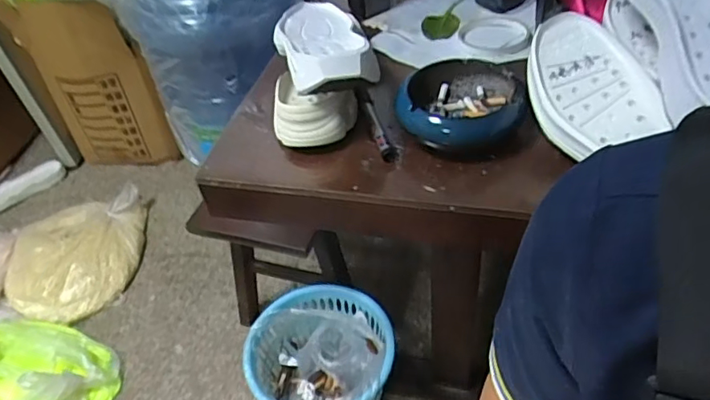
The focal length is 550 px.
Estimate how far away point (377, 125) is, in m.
0.64
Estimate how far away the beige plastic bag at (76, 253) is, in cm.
145.2
